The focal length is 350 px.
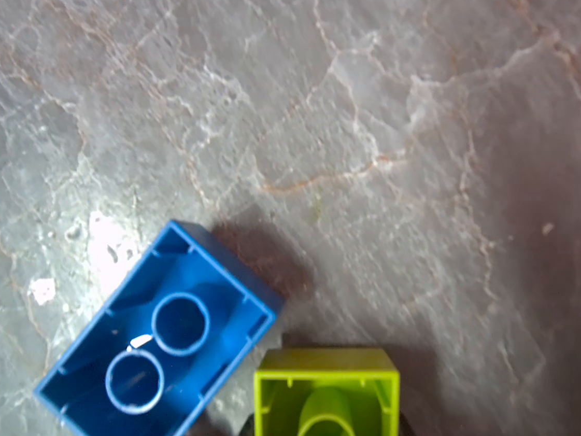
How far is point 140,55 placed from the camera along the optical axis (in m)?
0.110

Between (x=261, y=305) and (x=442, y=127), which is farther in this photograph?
(x=442, y=127)

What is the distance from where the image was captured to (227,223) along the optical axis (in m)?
0.104

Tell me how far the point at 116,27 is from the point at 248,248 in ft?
0.239

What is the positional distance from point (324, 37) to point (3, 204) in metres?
0.105

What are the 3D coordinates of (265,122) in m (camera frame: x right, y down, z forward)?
(-0.007, -0.026, 0.105)

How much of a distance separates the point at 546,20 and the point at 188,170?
113 millimetres

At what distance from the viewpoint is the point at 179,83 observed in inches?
4.25

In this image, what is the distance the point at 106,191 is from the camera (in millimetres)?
108

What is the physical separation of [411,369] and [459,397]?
0.016 metres

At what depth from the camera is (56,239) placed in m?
0.108

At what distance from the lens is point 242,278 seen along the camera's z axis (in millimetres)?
84

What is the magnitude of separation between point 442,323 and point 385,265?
0.022 meters

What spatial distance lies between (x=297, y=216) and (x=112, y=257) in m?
0.055

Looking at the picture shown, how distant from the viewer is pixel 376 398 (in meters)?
0.083

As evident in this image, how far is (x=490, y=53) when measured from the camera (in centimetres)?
10.0

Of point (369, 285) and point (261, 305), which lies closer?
point (261, 305)

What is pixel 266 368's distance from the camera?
79mm

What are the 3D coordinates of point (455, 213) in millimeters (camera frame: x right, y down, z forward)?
(48, -1, 98)

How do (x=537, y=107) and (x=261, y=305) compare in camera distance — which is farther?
(x=537, y=107)

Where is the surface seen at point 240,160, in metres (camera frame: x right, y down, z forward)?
(-0.014, -0.015, 0.105)
